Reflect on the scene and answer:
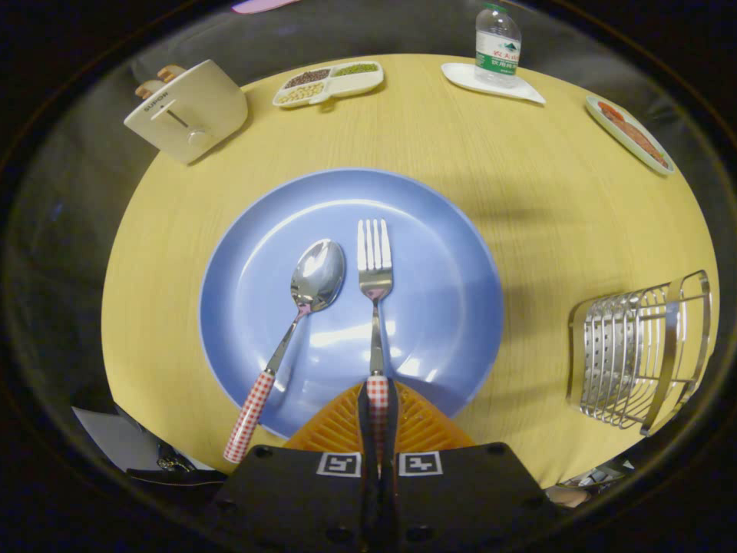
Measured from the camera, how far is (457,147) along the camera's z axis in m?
0.195

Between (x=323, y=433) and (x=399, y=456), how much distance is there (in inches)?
1.51

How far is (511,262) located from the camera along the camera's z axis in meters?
0.159

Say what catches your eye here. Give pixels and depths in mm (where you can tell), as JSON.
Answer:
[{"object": "water bottle", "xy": [497, 43]}, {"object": "fork", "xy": [375, 292], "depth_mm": 159}, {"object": "blue plate", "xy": [438, 306], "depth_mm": 152}, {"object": "wire cutlery holder", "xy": [642, 353]}, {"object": "spoon", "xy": [304, 306], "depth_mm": 167}, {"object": "cream toaster", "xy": [189, 111]}]

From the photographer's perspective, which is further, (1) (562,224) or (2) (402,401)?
(1) (562,224)

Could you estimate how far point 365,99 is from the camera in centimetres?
24.1

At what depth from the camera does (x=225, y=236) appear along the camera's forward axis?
170 mm

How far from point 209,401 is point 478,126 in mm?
405

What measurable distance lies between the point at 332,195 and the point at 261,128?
0.214 m

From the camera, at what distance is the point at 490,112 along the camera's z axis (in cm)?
20.5

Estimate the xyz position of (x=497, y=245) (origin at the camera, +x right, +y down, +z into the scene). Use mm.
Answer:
(93, -27, 164)

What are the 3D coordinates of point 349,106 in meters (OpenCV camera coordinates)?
(-0.027, -0.240, 0.240)

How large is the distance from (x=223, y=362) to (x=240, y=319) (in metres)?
0.041

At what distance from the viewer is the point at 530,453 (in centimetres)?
11.0

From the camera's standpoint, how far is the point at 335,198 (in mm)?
181

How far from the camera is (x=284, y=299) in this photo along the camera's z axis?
174 millimetres

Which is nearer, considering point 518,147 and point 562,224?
point 562,224

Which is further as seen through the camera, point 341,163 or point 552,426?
point 341,163
